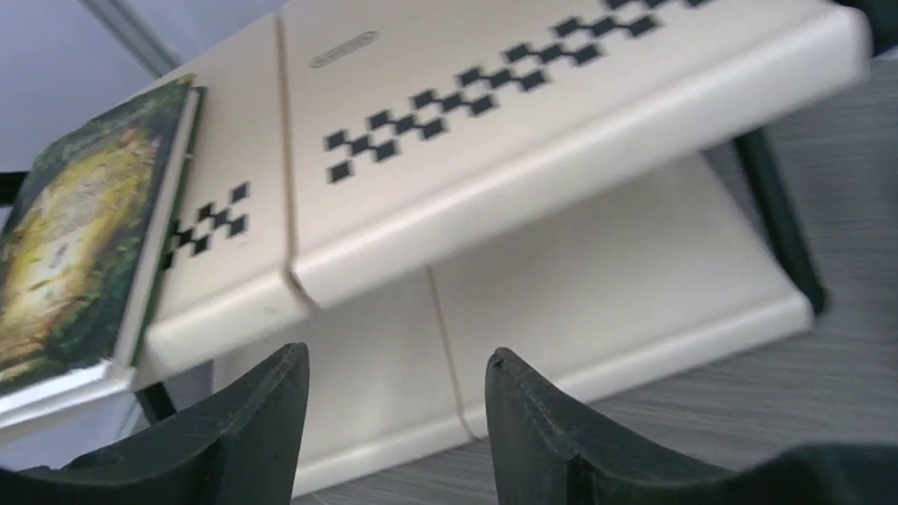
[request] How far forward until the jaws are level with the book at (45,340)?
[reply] 77 mm.
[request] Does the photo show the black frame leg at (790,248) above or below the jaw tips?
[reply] Above.
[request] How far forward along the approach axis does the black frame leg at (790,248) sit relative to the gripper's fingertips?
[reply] 156 mm.
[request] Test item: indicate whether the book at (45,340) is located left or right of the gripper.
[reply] Left.
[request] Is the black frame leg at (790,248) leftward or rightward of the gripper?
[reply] Right.
